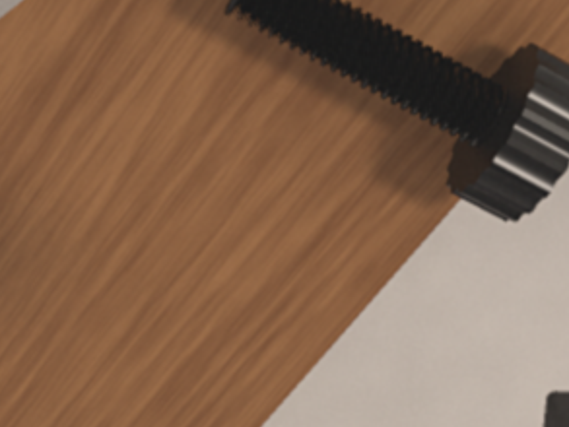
From the viewpoint of this photo, the bolt seen at (496, 119) is 243 millimetres away.
The camera is separated from point (49, 400) by 311 millimetres.
The actual distance between the bolt seen at (496, 119) and point (311, 360) is close to 93 millimetres.
The depth of point (158, 294) is 296 millimetres.
Taking point (484, 160) as the reference, point (234, 278) is farther away by 51 millimetres.
Point (131, 313) has a depth from the camera of 298 millimetres.
